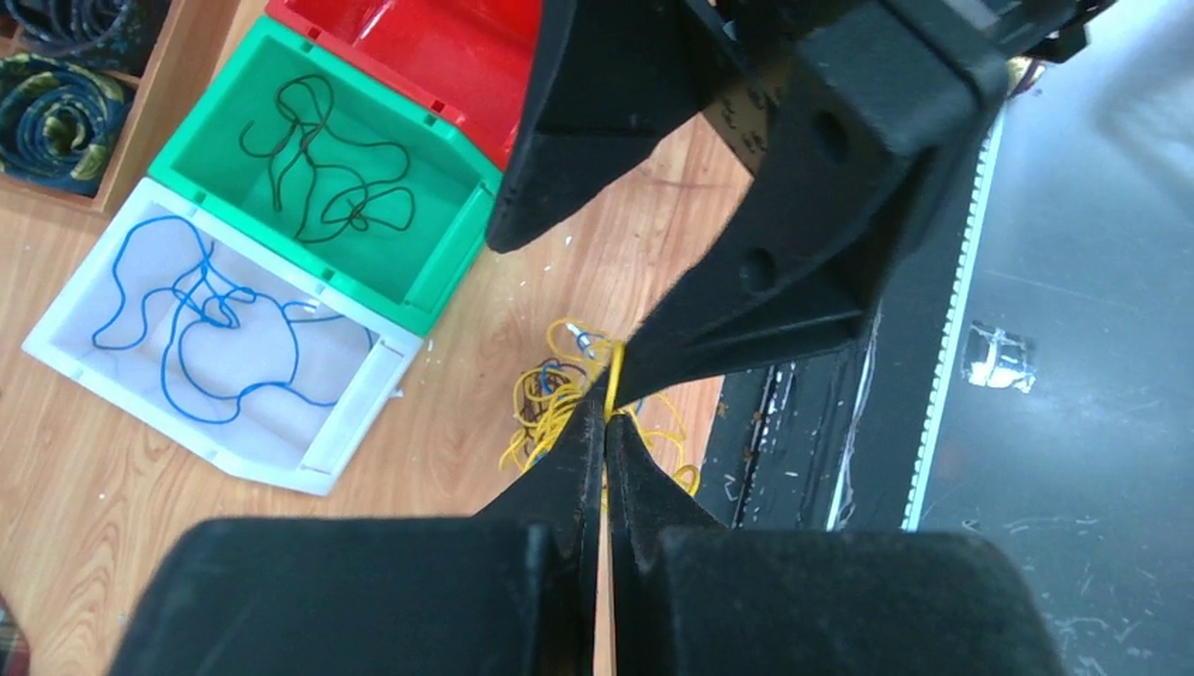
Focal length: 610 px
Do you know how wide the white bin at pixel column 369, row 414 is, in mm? roughly 118 mm
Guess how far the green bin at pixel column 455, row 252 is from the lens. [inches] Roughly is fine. Depth: 16 in.
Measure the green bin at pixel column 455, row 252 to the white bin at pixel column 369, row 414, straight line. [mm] I'd say 120 mm.
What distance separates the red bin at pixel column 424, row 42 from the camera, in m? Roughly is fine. The camera is 0.45 m from the red bin at pixel column 424, row 42.
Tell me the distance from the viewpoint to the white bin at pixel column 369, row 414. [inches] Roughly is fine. About 16 in.
